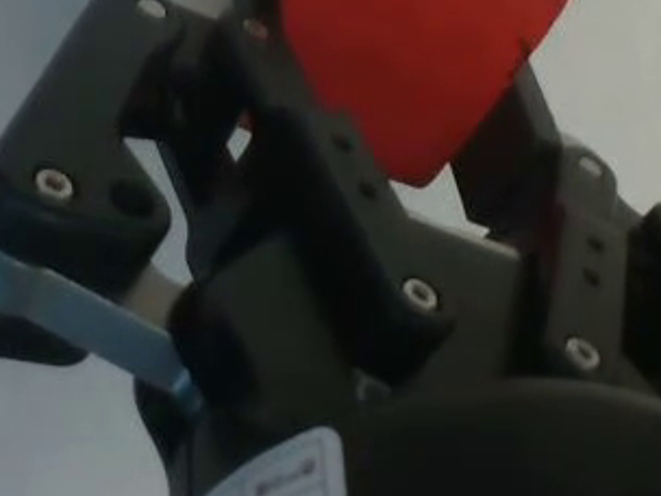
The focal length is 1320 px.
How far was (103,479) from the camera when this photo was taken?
519 mm

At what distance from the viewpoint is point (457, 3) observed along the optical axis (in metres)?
0.214

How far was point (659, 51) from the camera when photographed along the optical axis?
406 millimetres

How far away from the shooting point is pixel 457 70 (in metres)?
0.222

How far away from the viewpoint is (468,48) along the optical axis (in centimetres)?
21.9

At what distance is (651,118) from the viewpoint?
425mm
